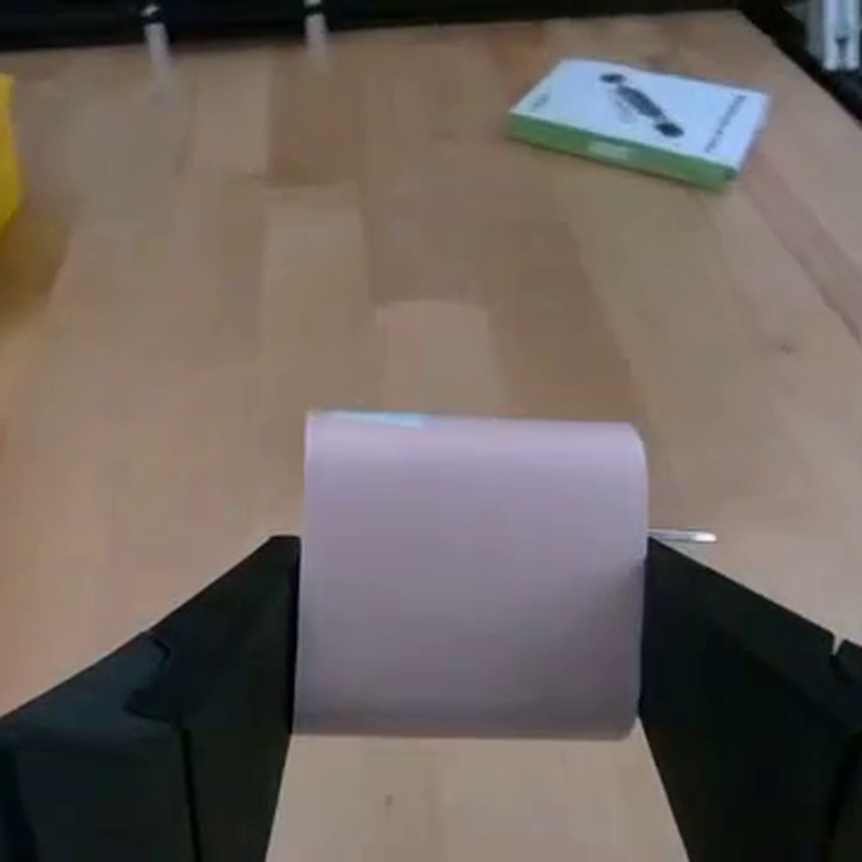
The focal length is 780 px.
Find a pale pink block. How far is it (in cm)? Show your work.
Location: (475, 516)
Edge pixels: (302, 571), (639, 584)
Span in pixels = √((639 − 302)² + (584 − 571)²) = 337 px
Actual span ≈ 4.0 cm
Depth = focal length × actual span ÷ span in pixels = 780 × 4.0 ÷ 337 = 9.3 cm
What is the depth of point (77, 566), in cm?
24.1
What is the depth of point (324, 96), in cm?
46.4
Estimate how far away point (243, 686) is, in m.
0.07
